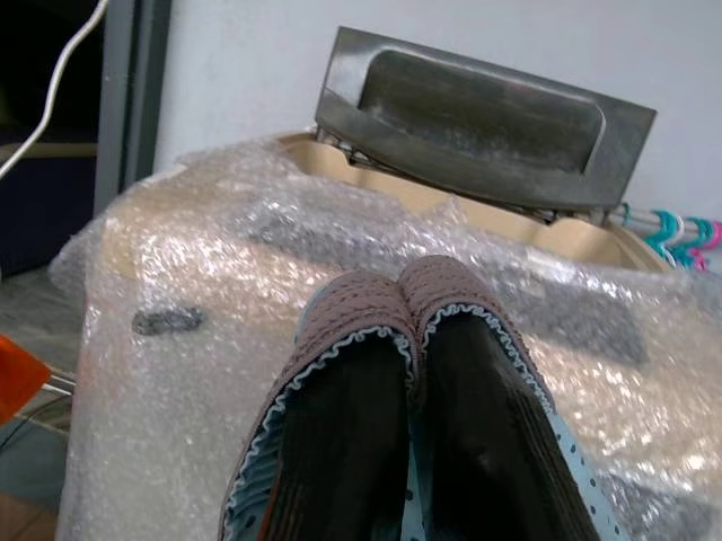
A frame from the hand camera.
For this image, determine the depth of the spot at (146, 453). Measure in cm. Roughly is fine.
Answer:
Looks like 34 centimetres.
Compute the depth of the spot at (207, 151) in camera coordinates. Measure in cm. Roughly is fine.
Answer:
The spot at (207, 151) sits about 41 centimetres away.
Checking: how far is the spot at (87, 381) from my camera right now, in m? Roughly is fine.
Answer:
Estimated at 0.35 metres.
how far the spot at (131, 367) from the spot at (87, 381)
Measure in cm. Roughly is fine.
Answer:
Around 5 centimetres.
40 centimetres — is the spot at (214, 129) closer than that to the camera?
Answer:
no
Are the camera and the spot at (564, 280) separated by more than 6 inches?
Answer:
yes
